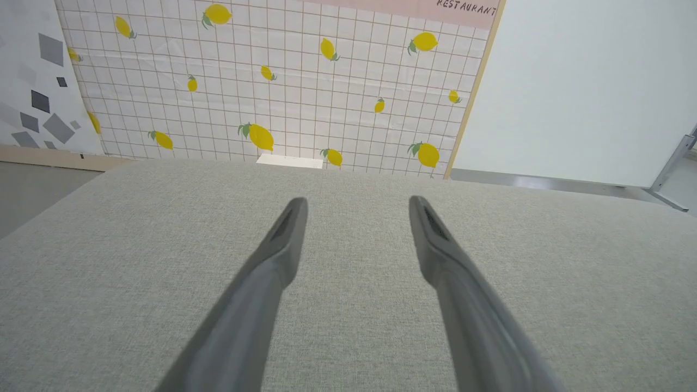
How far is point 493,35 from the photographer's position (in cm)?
77.5

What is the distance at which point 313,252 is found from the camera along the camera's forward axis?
0.274 m

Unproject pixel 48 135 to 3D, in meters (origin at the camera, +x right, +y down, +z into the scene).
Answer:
(-1.078, -0.183, 0.920)

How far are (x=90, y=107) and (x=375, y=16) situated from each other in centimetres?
97.7

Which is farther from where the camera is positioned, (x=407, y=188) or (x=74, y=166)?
(x=74, y=166)

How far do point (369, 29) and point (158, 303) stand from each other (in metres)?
0.810

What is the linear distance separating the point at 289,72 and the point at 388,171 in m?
0.477

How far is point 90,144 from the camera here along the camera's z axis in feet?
3.085

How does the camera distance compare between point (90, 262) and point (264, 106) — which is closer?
point (90, 262)

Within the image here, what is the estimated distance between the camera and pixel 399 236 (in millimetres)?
307

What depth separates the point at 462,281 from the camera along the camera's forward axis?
8.4cm

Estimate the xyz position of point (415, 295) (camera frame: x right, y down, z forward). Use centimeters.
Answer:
(6.2, 9.8, 23.9)

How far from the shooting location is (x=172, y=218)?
303 millimetres

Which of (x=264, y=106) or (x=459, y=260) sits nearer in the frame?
(x=459, y=260)

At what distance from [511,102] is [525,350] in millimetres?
1229

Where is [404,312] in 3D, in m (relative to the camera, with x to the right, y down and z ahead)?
(0.049, 0.106, 0.224)

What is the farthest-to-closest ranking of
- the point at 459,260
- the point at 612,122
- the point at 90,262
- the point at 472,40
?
the point at 612,122
the point at 472,40
the point at 90,262
the point at 459,260

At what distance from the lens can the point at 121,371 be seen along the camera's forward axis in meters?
0.167

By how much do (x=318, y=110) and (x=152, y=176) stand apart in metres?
0.583

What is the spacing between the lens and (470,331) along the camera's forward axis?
0.072m

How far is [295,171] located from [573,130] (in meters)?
1.279

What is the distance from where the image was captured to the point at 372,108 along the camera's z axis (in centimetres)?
88.4

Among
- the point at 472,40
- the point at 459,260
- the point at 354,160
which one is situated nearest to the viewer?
the point at 459,260
